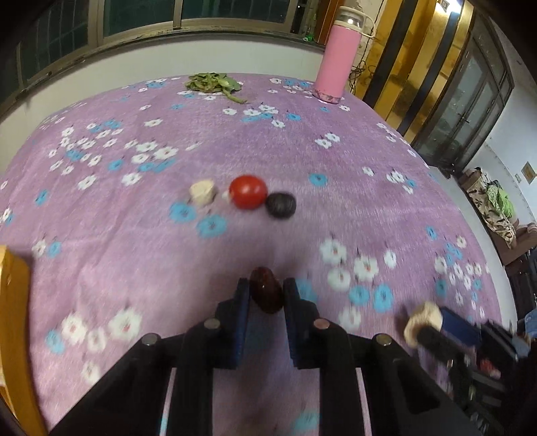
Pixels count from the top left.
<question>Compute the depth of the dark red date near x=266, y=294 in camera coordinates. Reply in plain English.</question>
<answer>Its depth is about 111 millimetres.</answer>
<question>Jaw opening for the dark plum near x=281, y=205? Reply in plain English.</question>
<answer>Somewhere near 25 millimetres.</answer>
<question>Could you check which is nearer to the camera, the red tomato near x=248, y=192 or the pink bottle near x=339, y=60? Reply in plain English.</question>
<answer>Pretty sure it's the red tomato.</answer>
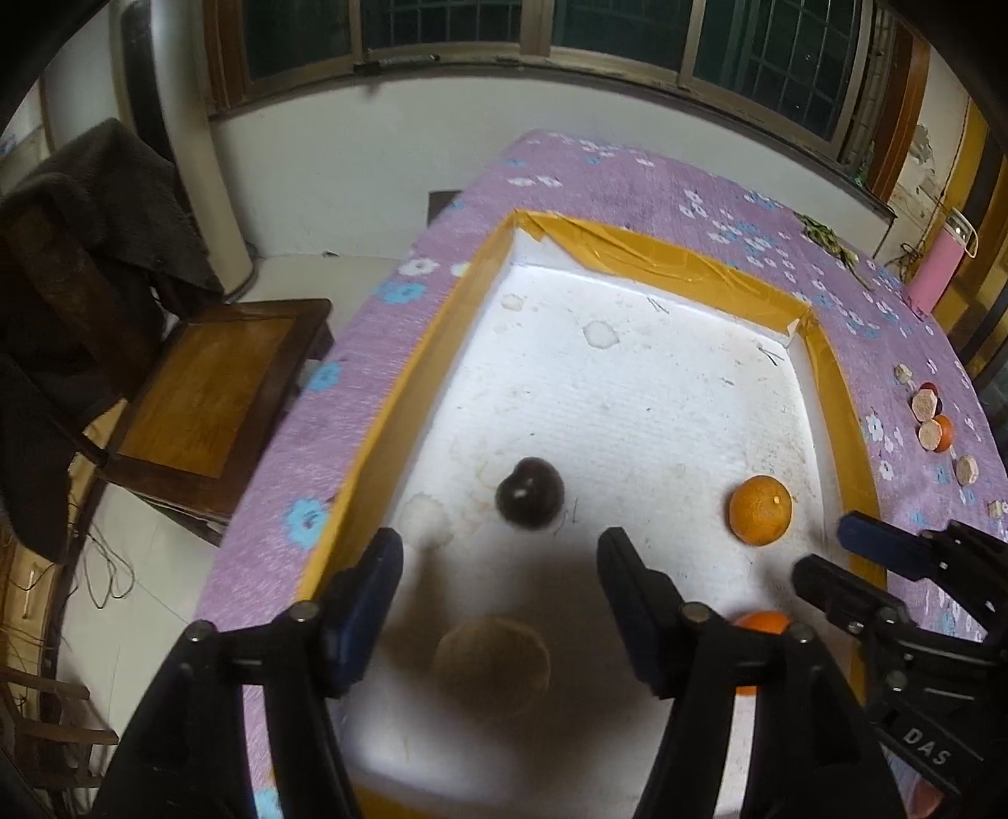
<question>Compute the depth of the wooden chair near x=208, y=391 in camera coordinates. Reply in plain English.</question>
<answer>Its depth is about 512 millimetres.</answer>
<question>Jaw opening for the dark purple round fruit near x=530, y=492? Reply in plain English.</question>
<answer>Somewhere near 25 millimetres.</answer>
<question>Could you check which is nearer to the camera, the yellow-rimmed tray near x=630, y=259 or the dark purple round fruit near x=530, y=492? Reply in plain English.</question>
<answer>Pretty sure it's the dark purple round fruit.</answer>
